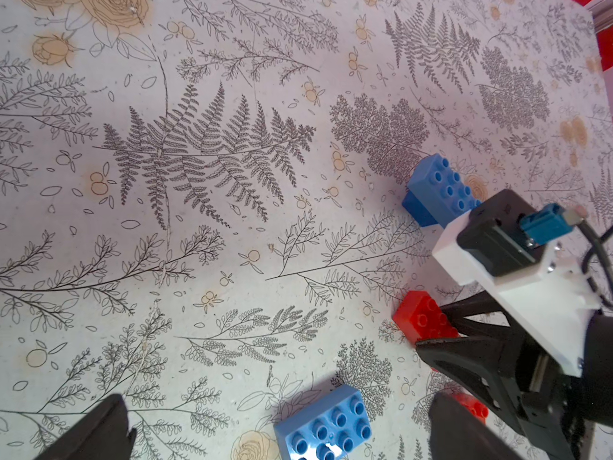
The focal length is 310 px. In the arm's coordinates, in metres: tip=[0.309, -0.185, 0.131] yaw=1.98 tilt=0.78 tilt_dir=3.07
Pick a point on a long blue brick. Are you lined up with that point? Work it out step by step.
Long blue brick: at (324, 433)
Where the gripper would land if lowered straight down: (206, 348)
Error right in the image ≈ 0.075 m
Error up in the image ≈ -0.052 m
Image right, in the arm's axes = (cos(yaw), sin(yaw)) = (cos(1.98), sin(1.98)) = (-0.398, 0.917)
Image up, in the arm's axes = (-sin(yaw), cos(yaw)) = (-0.917, -0.398)
Move = error right × image right + error up × image up = 0.075 × (-0.398, 0.917) + (-0.052) × (-0.917, -0.398) = (0.018, 0.089) m
New position = tip + move = (0.309, -0.185) + (0.018, 0.089) = (0.327, -0.096) m
Length of the move = √(0.018² + 0.089²) = 0.091 m
Lined up (within 0.02 m)? 0.091 ≥ 0.02, so no
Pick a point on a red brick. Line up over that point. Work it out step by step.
Red brick: at (423, 316)
Where the gripper would land if lowered straight down: (206, 348)
Error right in the image ≈ 0.171 m
Error up in the image ≈ 0.015 m
Image right, in the arm's axes = (cos(yaw), sin(yaw)) = (cos(1.98), sin(1.98)) = (-0.398, 0.917)
Image up, in the arm's axes = (-sin(yaw), cos(yaw)) = (-0.917, -0.398)
Move = error right × image right + error up × image up = 0.171 × (-0.398, 0.917) + 0.015 × (-0.917, -0.398) = (-0.082, 0.151) m
New position = tip + move = (0.309, -0.185) + (-0.082, 0.151) = (0.227, -0.034) m
Length of the move = √((-0.082)² + 0.151²) = 0.172 m
Lined up before moving (within 0.02 m)? 0.172 ≥ 0.02, so no
